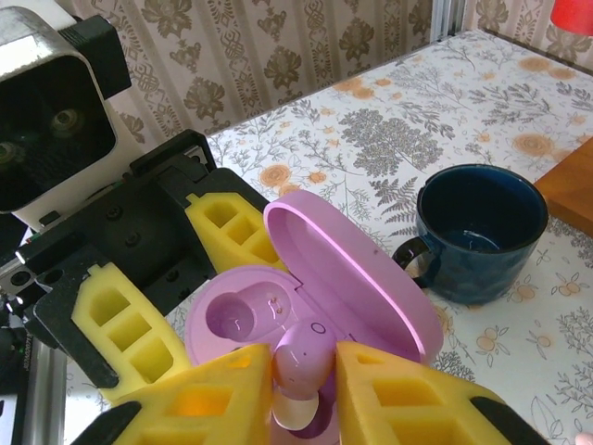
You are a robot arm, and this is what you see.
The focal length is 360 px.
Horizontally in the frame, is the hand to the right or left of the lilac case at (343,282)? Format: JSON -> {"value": "left"}
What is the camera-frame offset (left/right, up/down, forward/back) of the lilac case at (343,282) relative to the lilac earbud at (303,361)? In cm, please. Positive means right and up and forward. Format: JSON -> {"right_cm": 1.3, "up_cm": 1.3, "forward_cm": 3.2}
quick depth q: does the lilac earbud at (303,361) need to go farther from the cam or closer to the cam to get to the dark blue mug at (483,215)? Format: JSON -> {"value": "farther"}
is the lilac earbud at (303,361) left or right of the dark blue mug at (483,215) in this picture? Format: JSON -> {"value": "left"}
